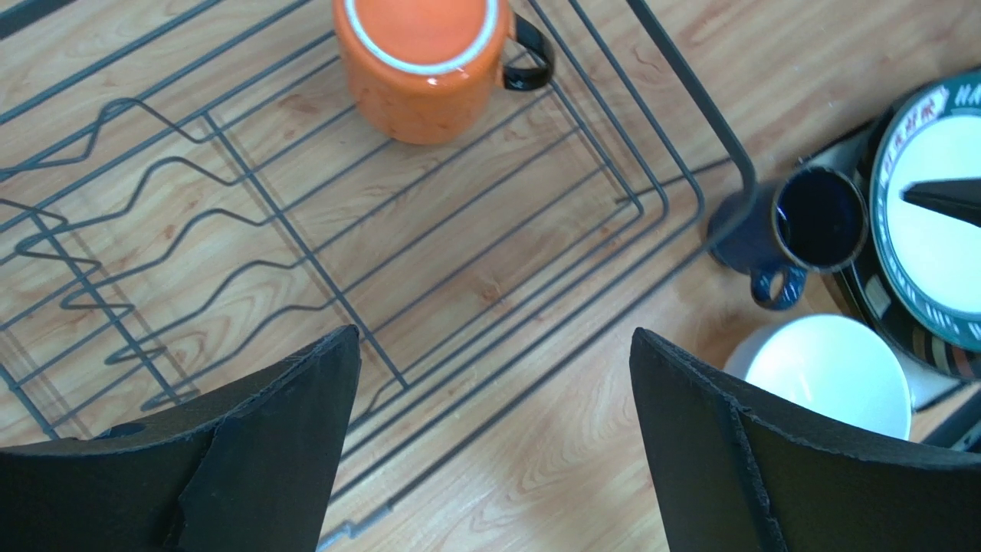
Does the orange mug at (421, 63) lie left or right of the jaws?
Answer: Looks like left.
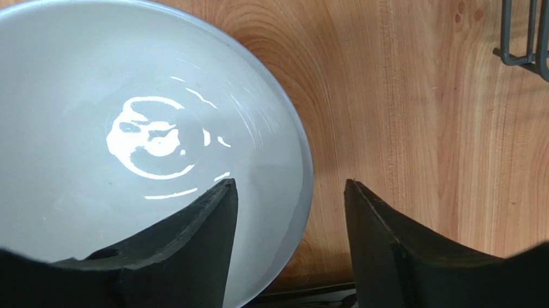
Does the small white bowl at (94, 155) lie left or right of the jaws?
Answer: Looks like left.
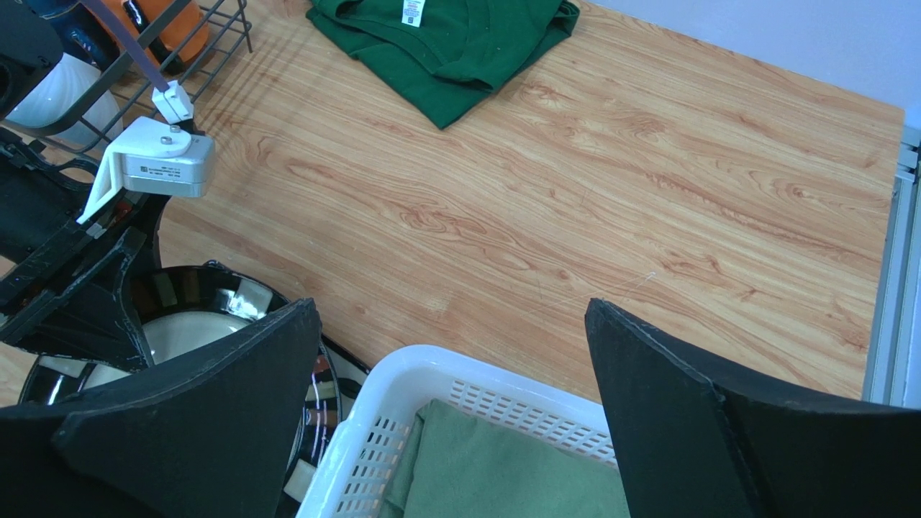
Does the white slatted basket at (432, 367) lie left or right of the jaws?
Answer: Looks like left.
